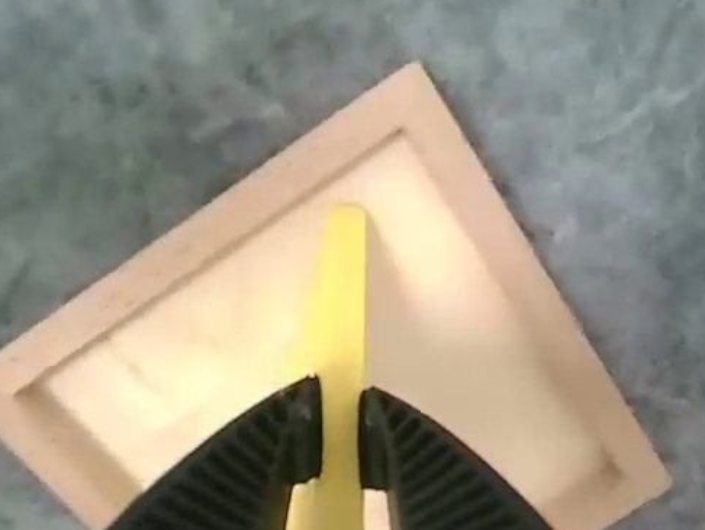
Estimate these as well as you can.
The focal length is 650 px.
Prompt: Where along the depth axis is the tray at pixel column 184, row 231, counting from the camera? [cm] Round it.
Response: 13

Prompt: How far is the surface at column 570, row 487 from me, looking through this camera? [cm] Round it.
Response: 16

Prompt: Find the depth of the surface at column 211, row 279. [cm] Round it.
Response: 14

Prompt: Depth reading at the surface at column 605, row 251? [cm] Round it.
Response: 15

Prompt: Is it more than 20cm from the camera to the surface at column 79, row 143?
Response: No.

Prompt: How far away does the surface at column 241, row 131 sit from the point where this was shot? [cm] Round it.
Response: 14

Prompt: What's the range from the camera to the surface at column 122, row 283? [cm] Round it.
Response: 14

